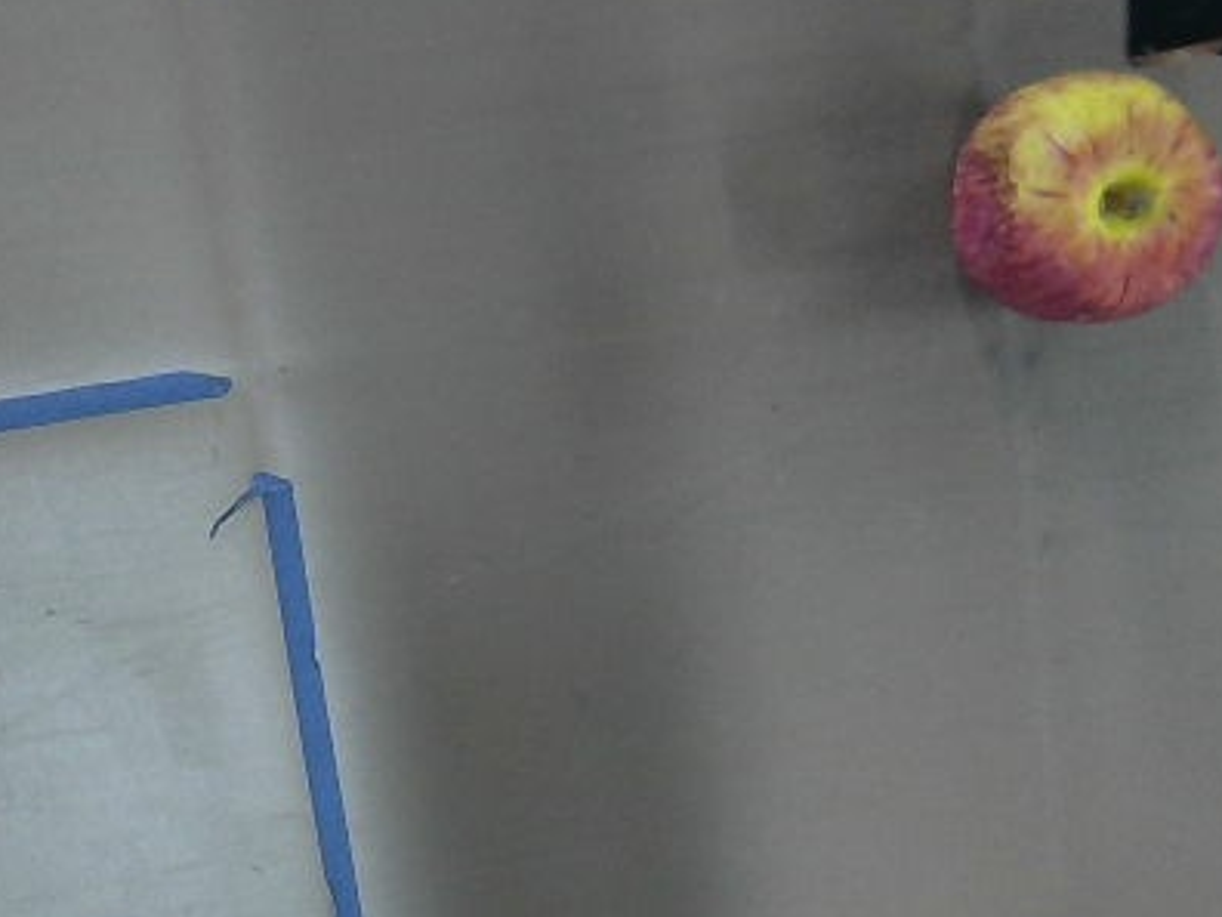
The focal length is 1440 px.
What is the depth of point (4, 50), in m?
0.43
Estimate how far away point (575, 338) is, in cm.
44.5
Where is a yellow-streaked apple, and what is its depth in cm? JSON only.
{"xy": [1087, 177], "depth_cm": 38.4}
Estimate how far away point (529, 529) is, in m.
0.45
